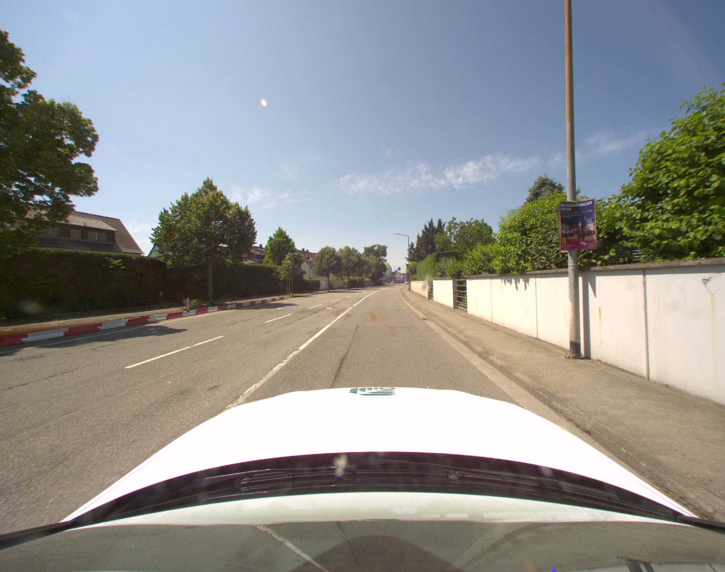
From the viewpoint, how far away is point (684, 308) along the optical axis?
3.29 meters

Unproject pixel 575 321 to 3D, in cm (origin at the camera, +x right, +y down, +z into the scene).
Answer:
(377, 61, 493)

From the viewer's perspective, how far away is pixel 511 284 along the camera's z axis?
304 inches

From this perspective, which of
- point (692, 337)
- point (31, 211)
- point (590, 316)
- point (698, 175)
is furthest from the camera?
point (31, 211)

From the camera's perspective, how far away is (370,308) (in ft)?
52.4

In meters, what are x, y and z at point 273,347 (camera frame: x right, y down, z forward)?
(-2.11, 1.44, 6.78)

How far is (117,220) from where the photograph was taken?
40.8 meters

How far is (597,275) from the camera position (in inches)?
182

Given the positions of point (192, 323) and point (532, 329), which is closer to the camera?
point (532, 329)

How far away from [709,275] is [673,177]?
1349 mm

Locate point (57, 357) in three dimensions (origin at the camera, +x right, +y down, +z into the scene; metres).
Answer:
(-6.60, 1.52, 6.31)

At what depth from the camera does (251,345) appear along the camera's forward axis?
23.2 ft

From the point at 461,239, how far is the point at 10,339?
50725 millimetres

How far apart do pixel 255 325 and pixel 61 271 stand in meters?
13.5

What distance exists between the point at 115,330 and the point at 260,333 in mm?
5833

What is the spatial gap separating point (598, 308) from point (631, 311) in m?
0.64

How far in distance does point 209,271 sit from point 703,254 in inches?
1139

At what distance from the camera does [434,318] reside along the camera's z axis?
35.2 ft

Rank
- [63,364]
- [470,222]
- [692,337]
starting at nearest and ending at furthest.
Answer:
[692,337]
[63,364]
[470,222]

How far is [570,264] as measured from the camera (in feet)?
16.2

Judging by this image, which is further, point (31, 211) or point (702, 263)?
point (31, 211)

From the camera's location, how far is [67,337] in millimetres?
9029

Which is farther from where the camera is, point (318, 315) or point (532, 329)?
point (318, 315)
